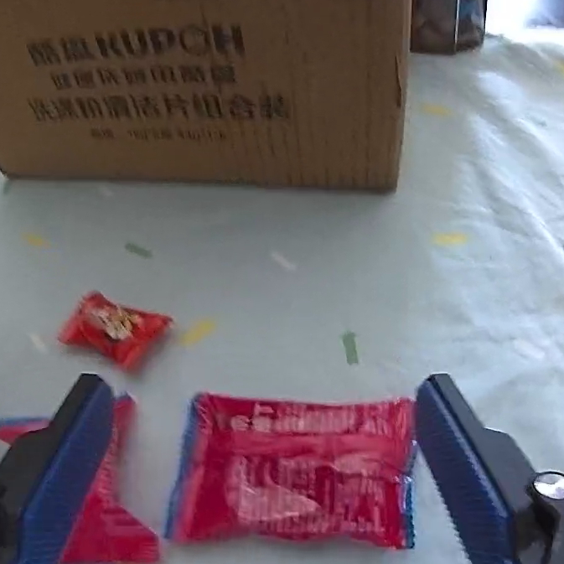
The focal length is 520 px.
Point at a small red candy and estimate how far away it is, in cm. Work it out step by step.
Location: (123, 333)
Endpoints: (104, 355), (124, 307)
Span in pixels = sqrt((124 - 104)^2 + (355 - 307)^2) = 52 px
Physical span: about 2.1 cm
Distance from the camera = focal length * physical span / span in pixels = 520 * 2.1 / 52 = 21.0 cm
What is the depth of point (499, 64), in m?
0.305
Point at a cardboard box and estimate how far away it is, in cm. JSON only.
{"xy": [203, 16], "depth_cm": 18.2}
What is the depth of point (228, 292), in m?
0.218
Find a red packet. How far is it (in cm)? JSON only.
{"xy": [287, 469], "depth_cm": 15.7}
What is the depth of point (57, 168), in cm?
27.3
